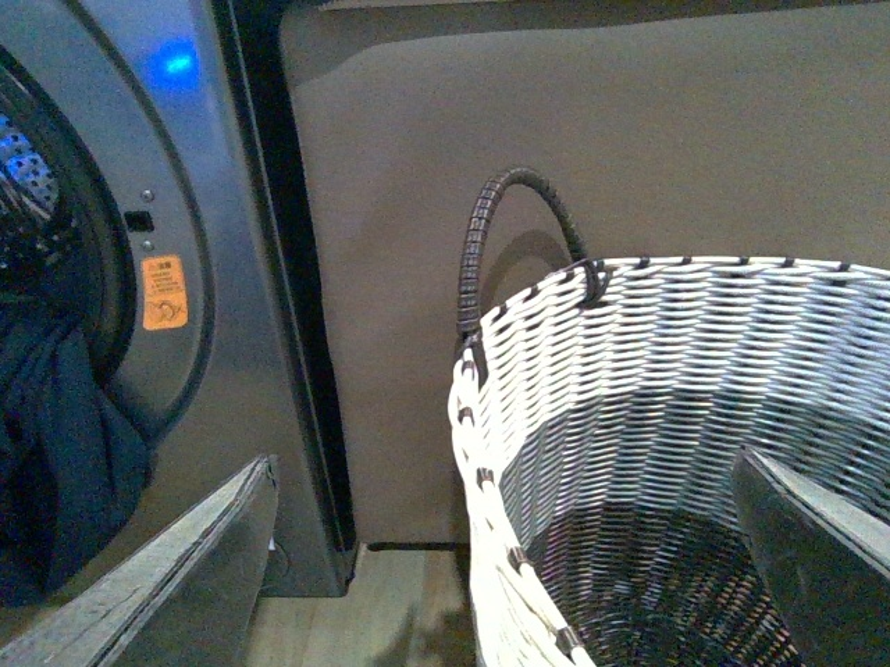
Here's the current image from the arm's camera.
Q1. If a marble started at the woven basket @ (609,392) and rolled straight toward the right edge of the photo, would it cross the photo's centre line? Return JSON.
A1. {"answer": "no"}

Q2. If you stood in front of the camera, facing it, which way, left or right, would you turn your head to look straight at the woven basket @ (609,392)? Return JSON.
A2. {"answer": "left"}

